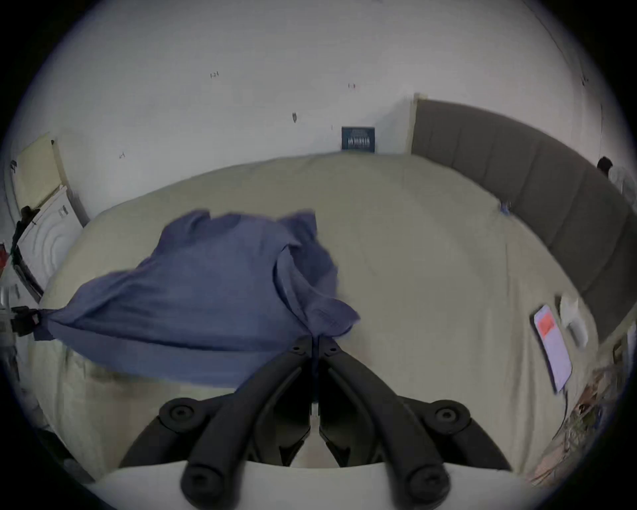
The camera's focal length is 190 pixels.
[INFO] the surface at [168, 159] distance from viewpoint: 66.9 cm.
[INFO] straight-line distance the surface at [210, 378] to the surface at [444, 289]: 30.0 cm.
[INFO] distance to the surface at [279, 155] minus distance to the surface at [401, 243]: 52.3 cm.
